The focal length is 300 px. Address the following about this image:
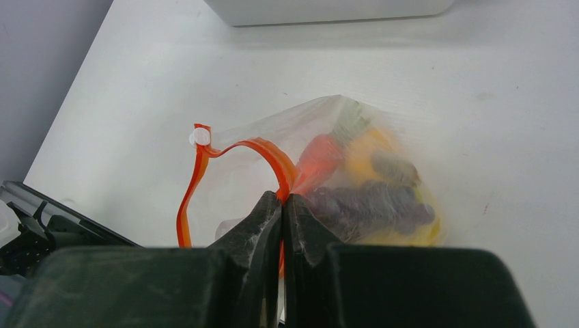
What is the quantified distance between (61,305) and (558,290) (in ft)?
1.362

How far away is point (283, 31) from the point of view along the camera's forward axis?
19.34 inches

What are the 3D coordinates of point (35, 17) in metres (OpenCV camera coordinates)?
(-0.506, -0.292, 0.587)

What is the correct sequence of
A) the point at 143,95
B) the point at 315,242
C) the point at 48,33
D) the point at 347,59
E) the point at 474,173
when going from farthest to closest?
the point at 48,33
the point at 143,95
the point at 347,59
the point at 474,173
the point at 315,242

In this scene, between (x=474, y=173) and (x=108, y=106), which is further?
(x=108, y=106)

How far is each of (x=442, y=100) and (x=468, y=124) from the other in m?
0.044

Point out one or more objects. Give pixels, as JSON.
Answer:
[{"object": "zipper", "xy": [267, 152]}]

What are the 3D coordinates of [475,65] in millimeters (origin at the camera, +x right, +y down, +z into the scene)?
(244, -126, 378)

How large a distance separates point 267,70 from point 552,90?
0.377 metres

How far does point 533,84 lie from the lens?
1.149 ft

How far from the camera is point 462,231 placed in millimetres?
335

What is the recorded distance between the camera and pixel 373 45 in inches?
16.96

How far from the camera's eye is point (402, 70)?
0.407 metres

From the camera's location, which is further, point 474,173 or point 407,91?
point 407,91

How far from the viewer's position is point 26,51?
58.9cm

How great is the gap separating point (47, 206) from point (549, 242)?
767mm

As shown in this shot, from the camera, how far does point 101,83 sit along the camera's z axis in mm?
612

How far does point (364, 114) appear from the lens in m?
0.403
